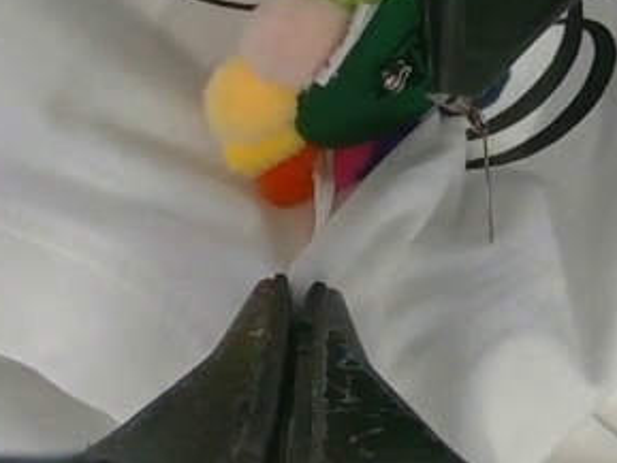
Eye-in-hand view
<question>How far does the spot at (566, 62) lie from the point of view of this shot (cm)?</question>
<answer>About 20.0 centimetres.</answer>
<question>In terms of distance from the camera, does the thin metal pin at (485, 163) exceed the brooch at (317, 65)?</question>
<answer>Yes.</answer>
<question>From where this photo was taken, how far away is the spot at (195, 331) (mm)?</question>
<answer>About 179 millimetres.</answer>
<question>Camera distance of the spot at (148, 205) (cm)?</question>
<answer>About 17.2 centimetres.</answer>
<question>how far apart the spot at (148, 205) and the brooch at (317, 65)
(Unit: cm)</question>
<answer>About 4.6 centimetres.</answer>
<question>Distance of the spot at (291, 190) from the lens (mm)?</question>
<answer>About 168 millimetres.</answer>
